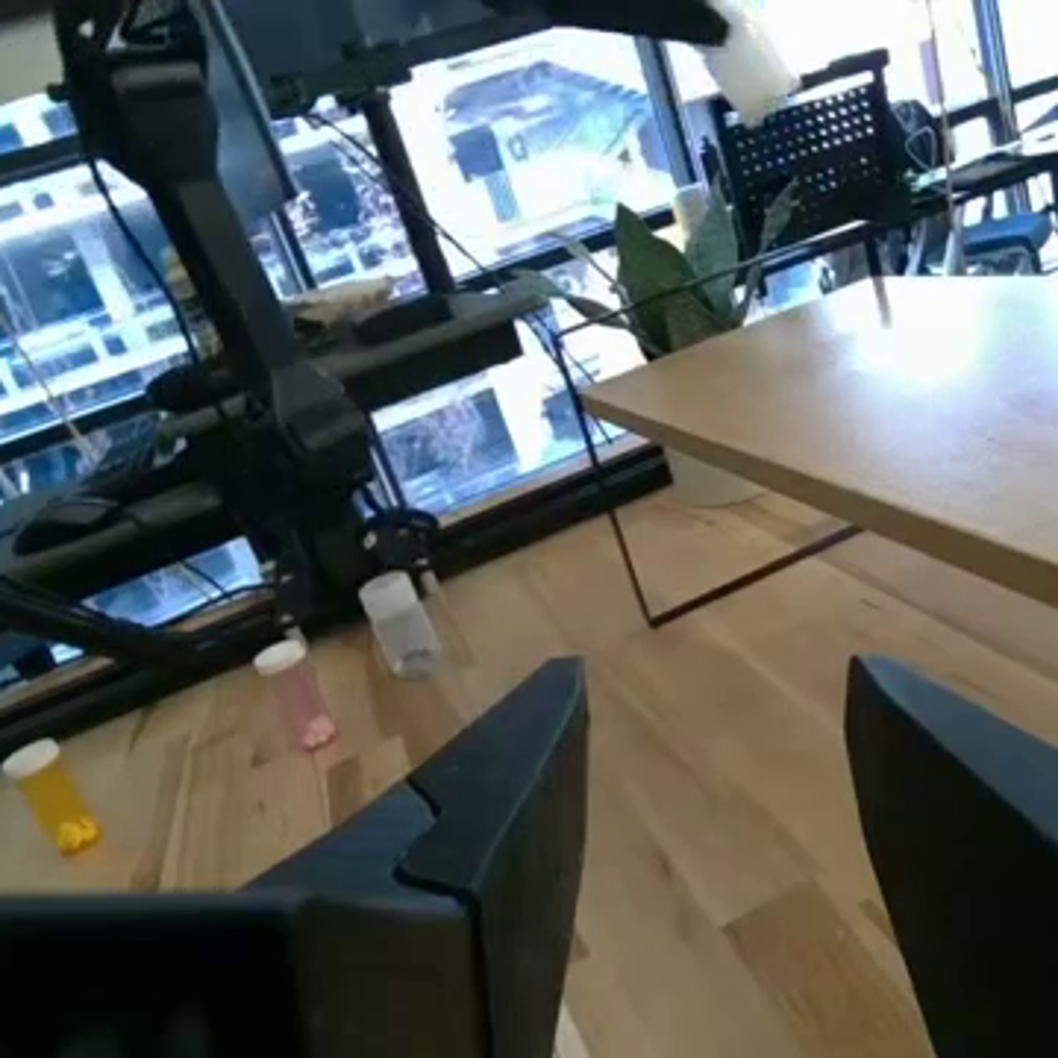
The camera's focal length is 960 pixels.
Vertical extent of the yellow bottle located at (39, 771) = 5.8 cm
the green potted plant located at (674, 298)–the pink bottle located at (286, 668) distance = 35.2 cm
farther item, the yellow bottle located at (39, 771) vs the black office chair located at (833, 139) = the black office chair
